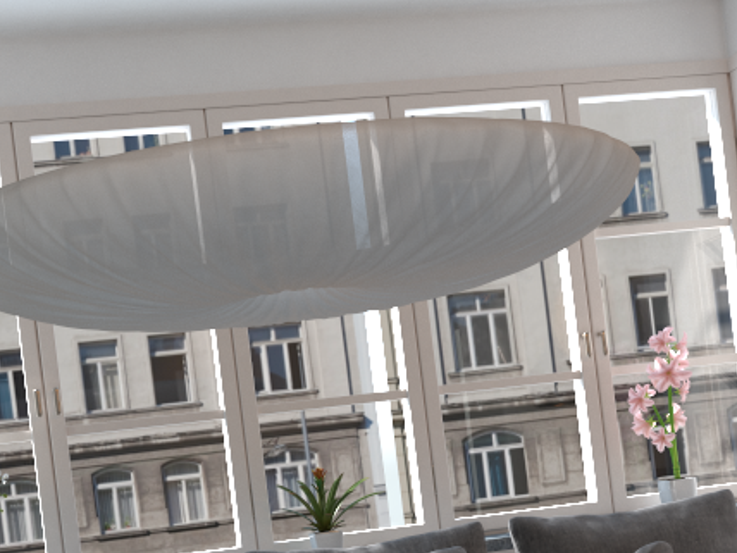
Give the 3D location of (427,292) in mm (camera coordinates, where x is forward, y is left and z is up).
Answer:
(3272, -126, -35)

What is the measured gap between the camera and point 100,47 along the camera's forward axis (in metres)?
5.59

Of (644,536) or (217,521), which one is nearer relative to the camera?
(644,536)

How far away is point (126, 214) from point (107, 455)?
58.6 m

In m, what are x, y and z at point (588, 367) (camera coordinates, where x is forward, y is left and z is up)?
(5.83, -0.84, -0.35)

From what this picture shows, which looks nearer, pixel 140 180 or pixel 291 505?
pixel 140 180

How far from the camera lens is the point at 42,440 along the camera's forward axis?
5.32 meters

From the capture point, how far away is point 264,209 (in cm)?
258

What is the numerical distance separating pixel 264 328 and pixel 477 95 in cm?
5416

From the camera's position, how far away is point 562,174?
2785 millimetres

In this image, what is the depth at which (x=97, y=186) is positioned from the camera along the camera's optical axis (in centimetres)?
257

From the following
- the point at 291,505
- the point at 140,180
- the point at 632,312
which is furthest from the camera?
the point at 291,505

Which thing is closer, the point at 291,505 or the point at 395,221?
the point at 395,221

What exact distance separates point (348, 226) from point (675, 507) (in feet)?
9.56

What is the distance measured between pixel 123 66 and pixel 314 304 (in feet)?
8.22

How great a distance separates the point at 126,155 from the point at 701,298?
5326cm

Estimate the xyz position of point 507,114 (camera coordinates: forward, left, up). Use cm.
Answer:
(5695, -503, 579)

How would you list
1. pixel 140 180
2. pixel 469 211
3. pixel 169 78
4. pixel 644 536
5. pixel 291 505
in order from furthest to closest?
1. pixel 291 505
2. pixel 169 78
3. pixel 644 536
4. pixel 469 211
5. pixel 140 180

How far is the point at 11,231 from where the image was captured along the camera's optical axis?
2.69 metres

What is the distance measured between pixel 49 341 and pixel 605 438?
6.93 feet

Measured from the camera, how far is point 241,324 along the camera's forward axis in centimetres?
344

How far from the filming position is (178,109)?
5611 mm

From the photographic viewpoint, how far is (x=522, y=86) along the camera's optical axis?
594 cm
